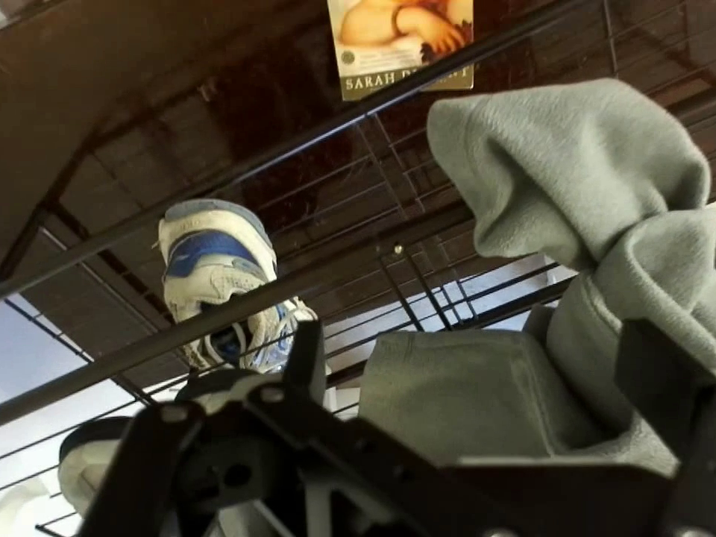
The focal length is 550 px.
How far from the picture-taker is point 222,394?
330 mm

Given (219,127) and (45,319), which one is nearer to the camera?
(219,127)

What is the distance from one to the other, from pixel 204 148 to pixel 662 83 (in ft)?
1.648

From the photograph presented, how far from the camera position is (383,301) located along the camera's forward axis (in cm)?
78.2

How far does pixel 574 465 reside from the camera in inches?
3.77

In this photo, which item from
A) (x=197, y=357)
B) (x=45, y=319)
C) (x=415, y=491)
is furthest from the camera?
(x=45, y=319)

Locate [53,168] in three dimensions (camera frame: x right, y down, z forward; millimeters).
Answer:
(-332, -109, 608)

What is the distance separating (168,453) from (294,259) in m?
0.622

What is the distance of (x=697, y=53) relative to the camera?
1.861ft

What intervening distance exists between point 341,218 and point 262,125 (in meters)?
0.151

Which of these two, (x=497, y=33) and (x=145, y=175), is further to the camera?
(x=145, y=175)

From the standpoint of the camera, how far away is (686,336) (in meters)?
0.203

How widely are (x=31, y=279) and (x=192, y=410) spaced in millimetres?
487

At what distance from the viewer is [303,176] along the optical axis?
635 millimetres

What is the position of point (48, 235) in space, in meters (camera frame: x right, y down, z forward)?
(-0.361, -0.039, 0.650)

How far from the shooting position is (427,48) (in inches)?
20.49

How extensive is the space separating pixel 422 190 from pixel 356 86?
16.1 centimetres

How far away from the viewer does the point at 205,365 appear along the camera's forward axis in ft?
1.542

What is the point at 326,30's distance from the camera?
53.2 cm

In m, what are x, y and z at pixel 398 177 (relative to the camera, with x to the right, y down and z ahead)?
(0.048, -0.107, 0.643)

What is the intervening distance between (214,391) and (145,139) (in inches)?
14.23

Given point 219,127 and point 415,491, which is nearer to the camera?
point 415,491

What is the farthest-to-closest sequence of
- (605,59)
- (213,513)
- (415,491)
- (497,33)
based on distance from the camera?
(605,59)
(497,33)
(213,513)
(415,491)
